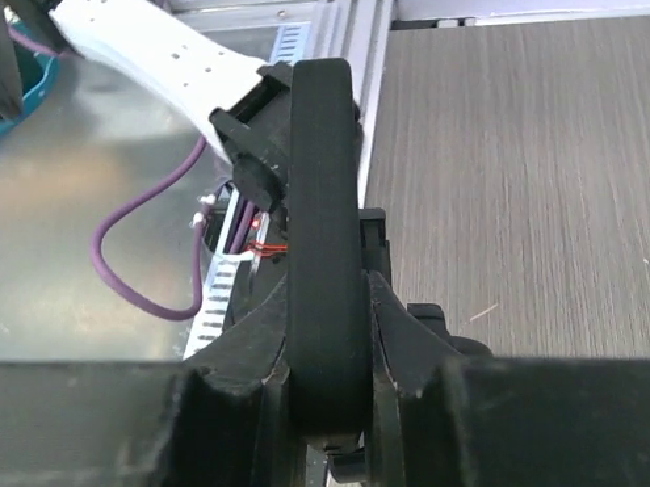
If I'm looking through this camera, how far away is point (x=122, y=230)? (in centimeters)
Maybe 49.5 cm.
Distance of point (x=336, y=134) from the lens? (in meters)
It's roughly 0.096 m from the lens.
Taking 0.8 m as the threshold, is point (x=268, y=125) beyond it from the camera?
No.
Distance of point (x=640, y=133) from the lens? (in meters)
It's roughly 0.417 m from the lens.
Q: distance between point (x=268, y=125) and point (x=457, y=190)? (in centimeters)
Somewhere around 18.4 cm.
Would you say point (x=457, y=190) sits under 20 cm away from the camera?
No.
